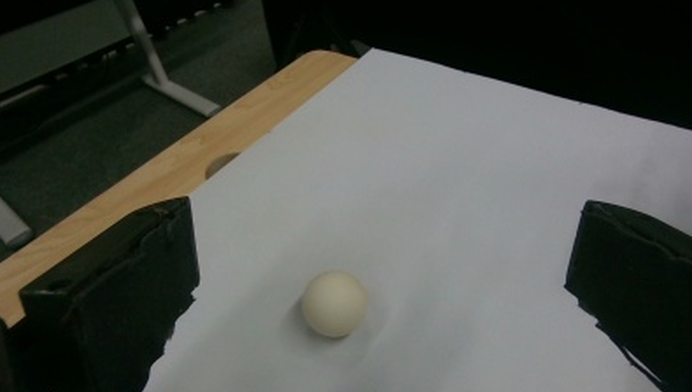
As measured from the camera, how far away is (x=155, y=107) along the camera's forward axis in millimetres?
1581

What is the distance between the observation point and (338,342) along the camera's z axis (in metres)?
0.237

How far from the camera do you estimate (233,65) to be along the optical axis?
1789 mm

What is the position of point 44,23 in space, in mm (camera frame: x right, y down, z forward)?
(-1027, -588, 1295)

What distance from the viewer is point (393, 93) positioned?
1.375 ft

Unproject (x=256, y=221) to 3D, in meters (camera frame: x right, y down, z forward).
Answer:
(-0.072, 0.021, 0.307)

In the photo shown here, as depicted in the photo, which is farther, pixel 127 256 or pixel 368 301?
pixel 368 301

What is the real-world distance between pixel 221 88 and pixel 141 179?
4.584ft

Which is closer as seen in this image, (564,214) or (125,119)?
(564,214)

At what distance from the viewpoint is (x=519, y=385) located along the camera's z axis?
214 millimetres

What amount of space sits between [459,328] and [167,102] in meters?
1.665

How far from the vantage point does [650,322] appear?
0.063m

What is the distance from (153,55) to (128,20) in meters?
0.149

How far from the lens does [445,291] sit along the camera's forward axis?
257mm

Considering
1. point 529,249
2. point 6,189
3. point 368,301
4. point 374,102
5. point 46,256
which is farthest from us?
point 6,189

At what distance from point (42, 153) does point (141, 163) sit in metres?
0.419

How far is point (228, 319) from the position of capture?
0.826ft

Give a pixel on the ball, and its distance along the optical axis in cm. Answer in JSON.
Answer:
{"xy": [335, 303], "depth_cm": 21.8}
